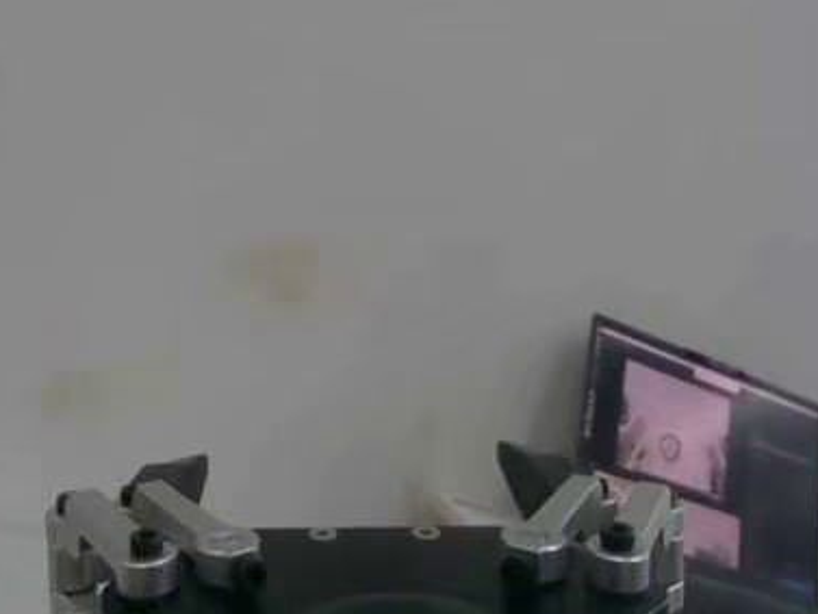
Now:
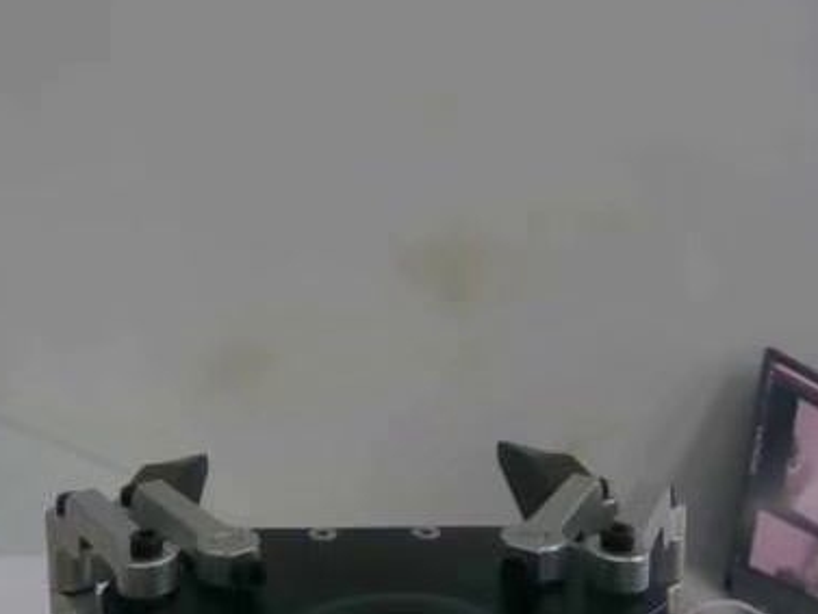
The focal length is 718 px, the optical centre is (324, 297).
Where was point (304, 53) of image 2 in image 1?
[98, 68]
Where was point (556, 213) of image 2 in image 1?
[376, 206]
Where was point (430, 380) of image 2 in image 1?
[270, 384]
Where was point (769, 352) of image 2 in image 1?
[596, 318]
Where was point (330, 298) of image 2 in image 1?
[157, 314]
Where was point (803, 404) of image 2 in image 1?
[631, 364]
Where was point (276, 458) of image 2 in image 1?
[121, 481]
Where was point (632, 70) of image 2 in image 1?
[435, 59]
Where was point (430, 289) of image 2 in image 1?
[258, 294]
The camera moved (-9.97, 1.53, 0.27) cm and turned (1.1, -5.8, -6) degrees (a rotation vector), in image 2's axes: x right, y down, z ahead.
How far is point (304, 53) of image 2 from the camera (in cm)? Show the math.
In image 1: (98, 68)
Lens distortion: small
Without the rotation = (98, 68) rotated by (-1.1, 5.8, 6) degrees = (200, 71)
Shift in x = 200 - 304 = -104 px
Pixels from centre = 200 - 324 = -124 px
Depth = (focal length * move right - pixels from centre * move ahead) / shift = (718 * (-9.97) - (-124) * 0.27) / (-104) = (-7158.46 - (-33.48)) / (-104) = -7124.98 / (-104) = 68.5 cm
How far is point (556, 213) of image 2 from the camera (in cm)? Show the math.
In image 1: (376, 206)
Lens distortion: small
Without the rotation = (376, 206) rotated by (-1.1, 5.8, 6) degrees = (458, 229)
Shift in x = 458 - 556 = -98 px
Pixels from centre = 458 - 324 = 134 px
Depth = (focal length * move right - pixels from centre * move ahead) / shift = (718 * (-9.97) - 134 * 0.27) / (-98) = (-7158.46 - 36.18) / (-98) = -7194.64 / (-98) = 73.4 cm
